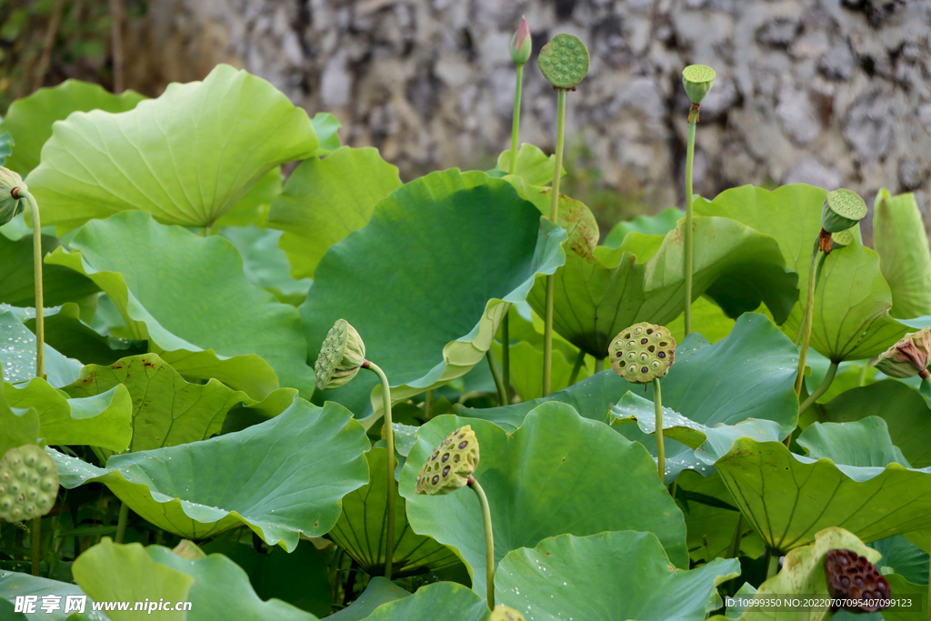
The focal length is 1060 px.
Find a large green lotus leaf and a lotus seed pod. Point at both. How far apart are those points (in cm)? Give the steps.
Large green lotus leaf: at (242, 477), depth ≈ 133.5 cm
Lotus seed pod: at (339, 356), depth ≈ 128.7 cm
Difference in the image plane ≈ 20.1 cm
Depth difference = 133.5 - 128.7 = 4.8 cm
Total distance = √(difference in the image plane² + depth difference²) = √(20.1² + 4.8²) = 20.7 cm
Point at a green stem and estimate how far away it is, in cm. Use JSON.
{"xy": [554, 220], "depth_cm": 158.5}
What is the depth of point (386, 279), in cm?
170.2
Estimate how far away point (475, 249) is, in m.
1.678
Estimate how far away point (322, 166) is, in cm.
187.6
